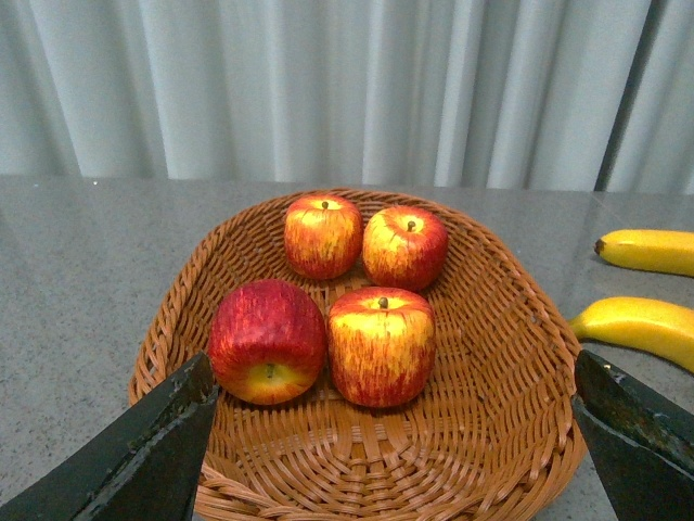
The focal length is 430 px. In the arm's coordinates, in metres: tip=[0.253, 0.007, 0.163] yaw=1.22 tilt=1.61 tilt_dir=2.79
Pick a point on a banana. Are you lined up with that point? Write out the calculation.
Banana: pixel (652, 250)
Where the gripper would land if lowered straight down: below the image
Offset right in the image ≈ 0.300 m
Offset up in the image ≈ 0.308 m
Image right, in the arm's axes = (cos(yaw), sin(yaw)) = (cos(1.22), sin(1.22)) = (0.344, 0.939)
Image up, in the arm's axes = (-sin(yaw), cos(yaw)) = (-0.939, 0.344)
Move = offset right * image right + offset up * image up = 0.300 * (0.344, 0.939) + 0.308 * (-0.939, 0.344) = (-0.186, 0.388) m
Goal = tip + move = (0.253, 0.007) + (-0.186, 0.388) = (0.067, 0.395) m
Distance to move = sqrt((-0.186)^2 + 0.388^2) = 0.430 m
Lined up (within 0.02 m)? 0.430 >= 0.02, so no
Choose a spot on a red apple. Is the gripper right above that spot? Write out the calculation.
Red apple: pixel (323, 225)
Where the gripper would land if lowered straight down: below the image
Offset right in the image ≈ -0.026 m
Offset up in the image ≈ 0.251 m
Image right, in the arm's axes = (cos(yaw), sin(yaw)) = (cos(1.22), sin(1.22)) = (0.344, 0.939)
Image up, in the arm's axes = (-sin(yaw), cos(yaw)) = (-0.939, 0.344)
Move = offset right * image right + offset up * image up = -0.026 * (0.344, 0.939) + 0.251 * (-0.939, 0.344) = (-0.245, 0.062) m
Goal = tip + move = (0.253, 0.007) + (-0.245, 0.062) = (0.008, 0.069) m
Distance to move = sqrt((-0.245)^2 + 0.062^2) = 0.253 m
Lined up (within 0.02 m)? 0.253 >= 0.02, so no
